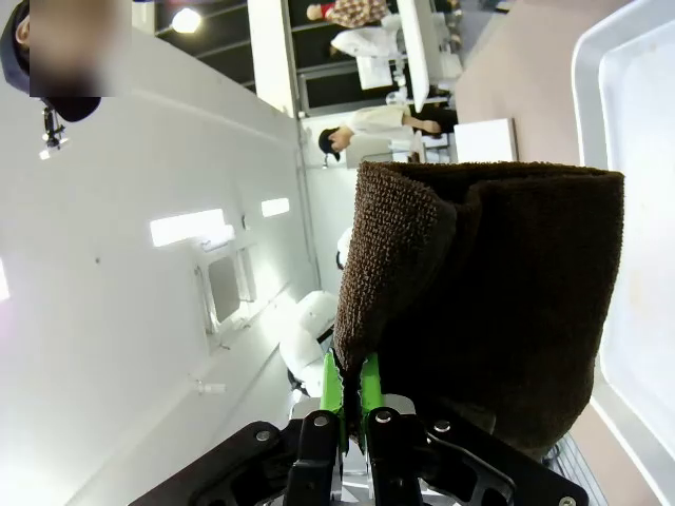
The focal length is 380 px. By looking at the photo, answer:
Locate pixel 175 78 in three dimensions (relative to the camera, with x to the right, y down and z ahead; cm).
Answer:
(-133.0, -151.4, 274.3)

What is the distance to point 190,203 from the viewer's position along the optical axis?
287.0 centimetres

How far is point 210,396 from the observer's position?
9.022 feet

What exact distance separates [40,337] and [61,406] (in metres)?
0.355

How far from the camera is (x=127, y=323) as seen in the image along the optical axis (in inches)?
80.49

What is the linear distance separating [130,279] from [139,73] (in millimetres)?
1483

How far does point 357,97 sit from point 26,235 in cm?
478.0

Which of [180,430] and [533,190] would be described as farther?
[180,430]

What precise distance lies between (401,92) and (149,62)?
3312 mm

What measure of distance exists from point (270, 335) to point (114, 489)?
97.74 inches

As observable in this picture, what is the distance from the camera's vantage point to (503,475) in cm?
7.6

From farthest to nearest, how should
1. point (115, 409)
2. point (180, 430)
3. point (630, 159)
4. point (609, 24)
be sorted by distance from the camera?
point (180, 430) → point (115, 409) → point (630, 159) → point (609, 24)

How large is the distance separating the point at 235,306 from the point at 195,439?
127.7cm

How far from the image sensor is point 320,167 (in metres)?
5.308

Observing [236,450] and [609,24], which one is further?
[609,24]

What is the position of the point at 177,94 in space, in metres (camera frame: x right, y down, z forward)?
(-1.302, -1.371, 2.767)

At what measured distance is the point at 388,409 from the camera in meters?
0.100

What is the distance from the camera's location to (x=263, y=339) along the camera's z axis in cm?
379.8

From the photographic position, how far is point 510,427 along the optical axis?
135 millimetres

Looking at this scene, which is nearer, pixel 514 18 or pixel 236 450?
pixel 236 450

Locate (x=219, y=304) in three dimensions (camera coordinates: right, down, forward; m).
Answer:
(-0.981, 0.357, 3.127)

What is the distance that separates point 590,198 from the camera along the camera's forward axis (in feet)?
0.371

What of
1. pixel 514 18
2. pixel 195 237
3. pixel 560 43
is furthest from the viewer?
pixel 195 237
